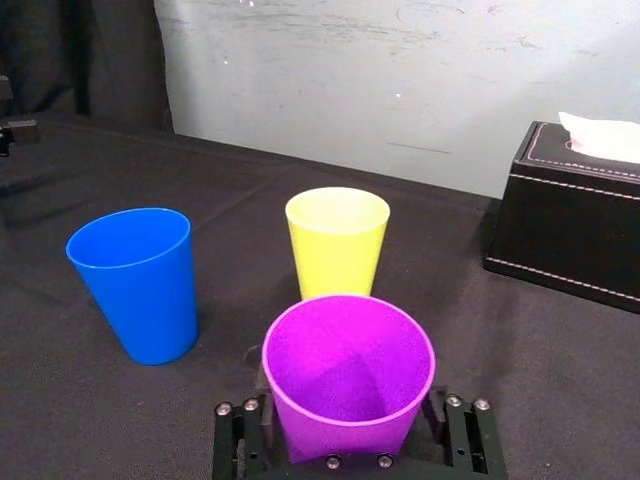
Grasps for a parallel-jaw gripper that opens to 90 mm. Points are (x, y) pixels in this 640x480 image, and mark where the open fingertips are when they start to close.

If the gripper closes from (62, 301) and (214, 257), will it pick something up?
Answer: Yes

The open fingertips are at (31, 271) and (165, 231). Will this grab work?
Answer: No

